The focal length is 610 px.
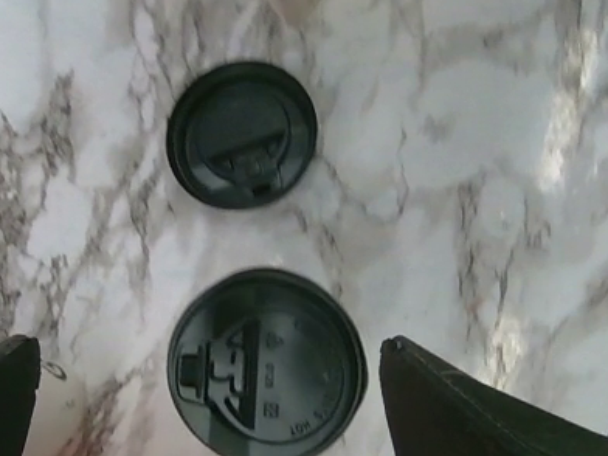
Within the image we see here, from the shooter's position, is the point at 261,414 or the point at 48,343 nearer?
the point at 261,414

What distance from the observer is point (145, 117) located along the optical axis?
1.285ft

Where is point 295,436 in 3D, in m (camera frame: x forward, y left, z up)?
(0.259, 0.004, -0.091)

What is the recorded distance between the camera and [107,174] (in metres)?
0.392

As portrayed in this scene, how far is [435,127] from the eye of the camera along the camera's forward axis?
0.378 m

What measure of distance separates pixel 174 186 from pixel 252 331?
15.8cm

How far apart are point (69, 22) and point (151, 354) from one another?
0.227 meters

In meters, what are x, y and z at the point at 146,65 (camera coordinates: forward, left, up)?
(0.393, 0.102, 0.105)

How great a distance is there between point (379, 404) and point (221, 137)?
19.1 cm

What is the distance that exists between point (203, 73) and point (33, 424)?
227 millimetres

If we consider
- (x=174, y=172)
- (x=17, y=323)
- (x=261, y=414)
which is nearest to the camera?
(x=261, y=414)

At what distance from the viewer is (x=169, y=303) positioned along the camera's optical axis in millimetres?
386

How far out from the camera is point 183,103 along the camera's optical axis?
1.232 feet

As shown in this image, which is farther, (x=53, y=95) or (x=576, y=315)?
(x=53, y=95)

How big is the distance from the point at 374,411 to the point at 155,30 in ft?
0.914

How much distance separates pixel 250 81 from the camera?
0.378 m

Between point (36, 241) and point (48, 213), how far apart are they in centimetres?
2.1

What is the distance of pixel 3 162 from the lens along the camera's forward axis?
0.398 m

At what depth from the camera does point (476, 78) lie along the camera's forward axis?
0.377 meters

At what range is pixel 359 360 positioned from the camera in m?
0.266

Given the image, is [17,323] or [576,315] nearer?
[576,315]

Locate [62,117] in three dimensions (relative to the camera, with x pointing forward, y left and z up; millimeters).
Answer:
(396, 161, 74)

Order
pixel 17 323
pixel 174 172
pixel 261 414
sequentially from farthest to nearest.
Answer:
1. pixel 17 323
2. pixel 174 172
3. pixel 261 414
